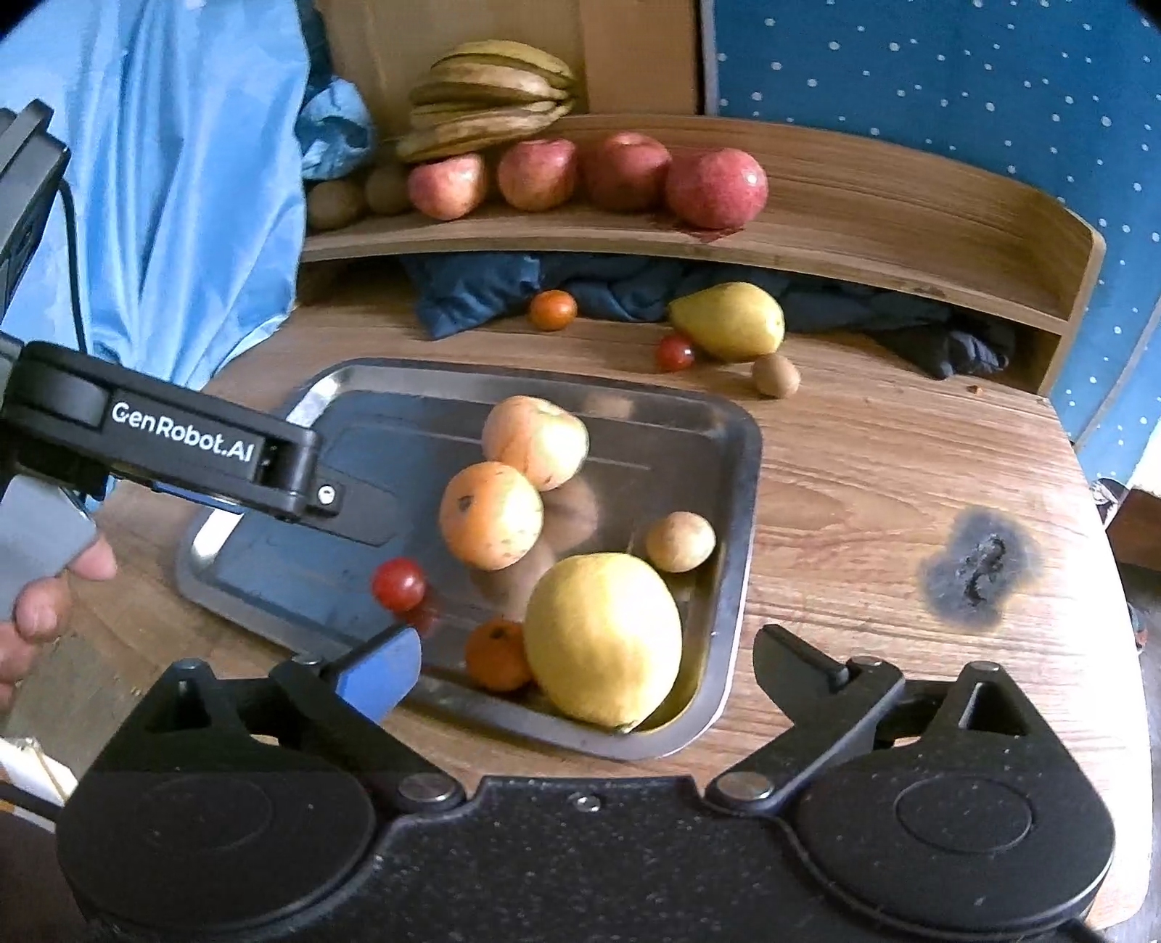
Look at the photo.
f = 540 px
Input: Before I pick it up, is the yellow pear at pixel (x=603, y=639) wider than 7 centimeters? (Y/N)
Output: N
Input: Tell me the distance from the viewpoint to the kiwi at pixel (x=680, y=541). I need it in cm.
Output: 22.7 centimeters
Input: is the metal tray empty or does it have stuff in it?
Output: it has fruit in it
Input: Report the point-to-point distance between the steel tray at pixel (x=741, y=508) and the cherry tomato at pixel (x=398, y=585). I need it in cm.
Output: 15.9 centimeters
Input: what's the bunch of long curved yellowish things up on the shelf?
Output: bananas
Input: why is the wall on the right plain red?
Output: it's not plain red, it's blue with white dots.
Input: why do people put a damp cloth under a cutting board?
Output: it keeps the board from sliding around while you chop.
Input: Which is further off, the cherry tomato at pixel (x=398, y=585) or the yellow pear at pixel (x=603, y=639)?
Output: The cherry tomato
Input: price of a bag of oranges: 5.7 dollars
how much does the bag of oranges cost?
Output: the bag of oranges costs 5.7 dollars.
